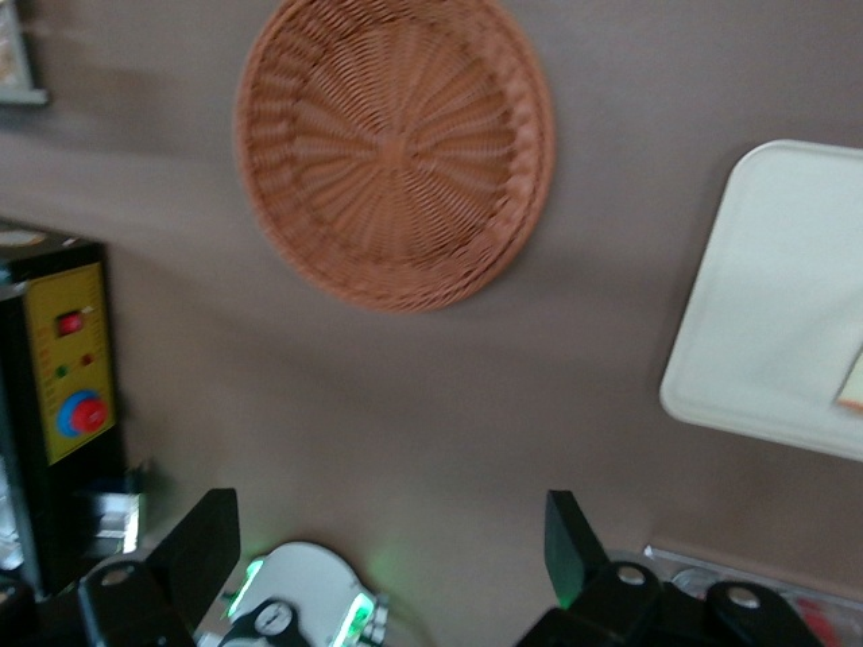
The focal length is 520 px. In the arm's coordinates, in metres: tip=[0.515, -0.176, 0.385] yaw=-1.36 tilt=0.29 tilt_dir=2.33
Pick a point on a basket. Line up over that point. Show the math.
Basket: at (397, 124)
Going straight down, the gripper lands at: (516, 265)
Offset right in the image ≈ -0.112 m
Offset up in the image ≈ 0.131 m
Image right, in the arm's axes = (cos(yaw), sin(yaw)) = (cos(-1.36), sin(-1.36)) = (0.209, -0.978)
Image up, in the arm's axes = (-sin(yaw), cos(yaw)) = (0.978, 0.209)
Move = offset right · image right + offset up · image up = -0.112 · (0.209, -0.978) + 0.131 · (0.978, 0.209) = (0.105, 0.137) m
Goal = tip + move = (0.515, -0.176) + (0.105, 0.137) = (0.620, -0.039) m
Distance to move = √(0.105² + 0.137²) = 0.173 m
Lined up before moving (within 0.02 m)? 0.173 ≥ 0.02, so no
